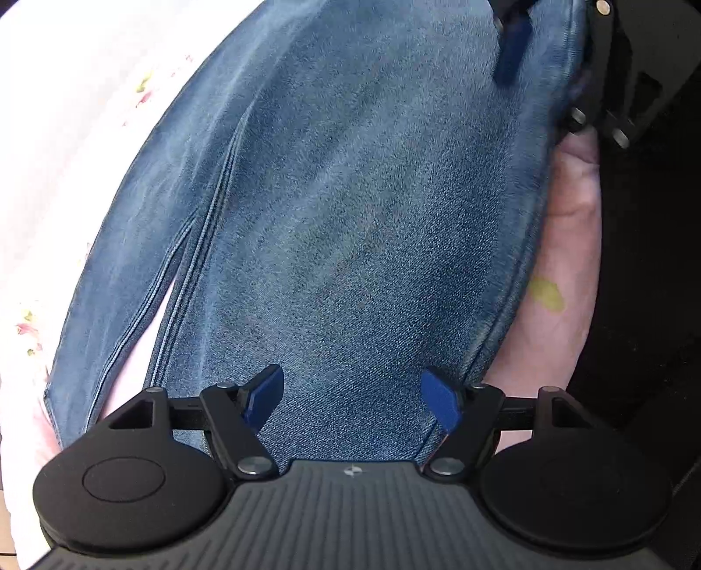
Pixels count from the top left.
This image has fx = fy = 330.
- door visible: No.
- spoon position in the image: Not in frame.
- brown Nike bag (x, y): Not in view.
